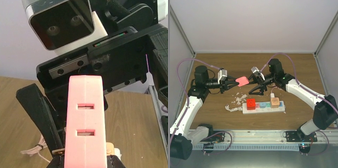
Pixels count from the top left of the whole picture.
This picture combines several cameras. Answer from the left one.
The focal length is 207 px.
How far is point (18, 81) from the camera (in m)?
0.82
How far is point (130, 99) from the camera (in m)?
0.75
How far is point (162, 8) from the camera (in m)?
0.28
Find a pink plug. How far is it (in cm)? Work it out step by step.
Pixel: (85, 146)
Edge pixels: (65, 145), (106, 145)
Span in the image = 106 - 65 = 41 px
True span: about 1.6 cm
Depth = focal length * true span / span in the image = 207 * 1.6 / 41 = 8.1 cm
